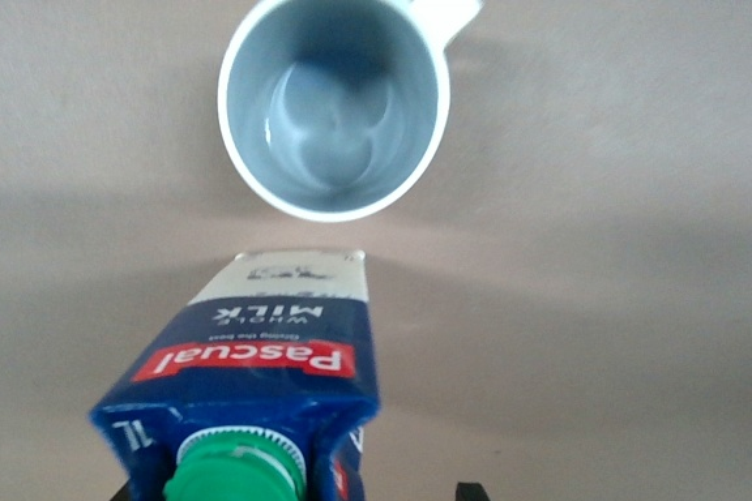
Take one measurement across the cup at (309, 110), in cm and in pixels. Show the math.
Real size ≈ 8.1 cm
Endpoints: (218, 110), (448, 110)
Size in the image = 448 − 218 = 230 px
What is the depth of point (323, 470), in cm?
10.7
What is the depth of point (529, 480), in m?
0.330
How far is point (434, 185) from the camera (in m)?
0.276
